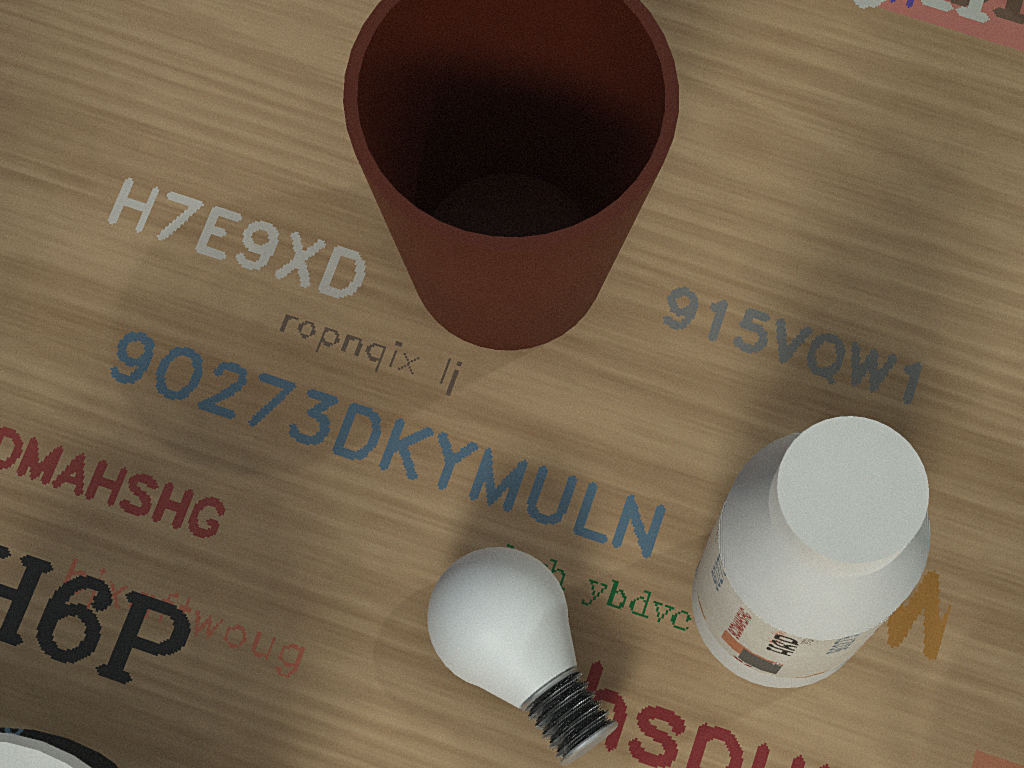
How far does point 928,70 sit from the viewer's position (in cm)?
55.1

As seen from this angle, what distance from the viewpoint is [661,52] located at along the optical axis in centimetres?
44.4

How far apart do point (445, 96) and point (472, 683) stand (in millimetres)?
140

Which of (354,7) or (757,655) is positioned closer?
(757,655)

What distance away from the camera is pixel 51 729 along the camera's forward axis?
0.50m

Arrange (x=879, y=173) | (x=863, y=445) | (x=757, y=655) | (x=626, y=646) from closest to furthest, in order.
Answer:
(x=863, y=445)
(x=757, y=655)
(x=626, y=646)
(x=879, y=173)

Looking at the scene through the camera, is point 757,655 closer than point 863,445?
No

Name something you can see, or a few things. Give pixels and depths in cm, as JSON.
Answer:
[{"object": "bulb", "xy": [517, 644], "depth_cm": 47.3}, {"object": "cup", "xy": [510, 151], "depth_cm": 52.6}]

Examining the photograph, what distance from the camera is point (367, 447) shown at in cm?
51.8

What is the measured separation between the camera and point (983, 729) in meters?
0.50

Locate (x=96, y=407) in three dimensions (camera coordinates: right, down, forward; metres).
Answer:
(-0.105, 0.006, 0.520)

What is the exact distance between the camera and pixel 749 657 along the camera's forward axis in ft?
1.57

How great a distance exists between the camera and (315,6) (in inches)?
21.86

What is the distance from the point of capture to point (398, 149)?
48.8 centimetres

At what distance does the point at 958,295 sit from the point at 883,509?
14.3cm

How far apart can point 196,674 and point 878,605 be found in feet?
0.56

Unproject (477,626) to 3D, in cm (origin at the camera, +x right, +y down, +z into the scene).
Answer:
(-0.8, 5.6, 47.2)

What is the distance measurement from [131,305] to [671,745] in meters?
0.18
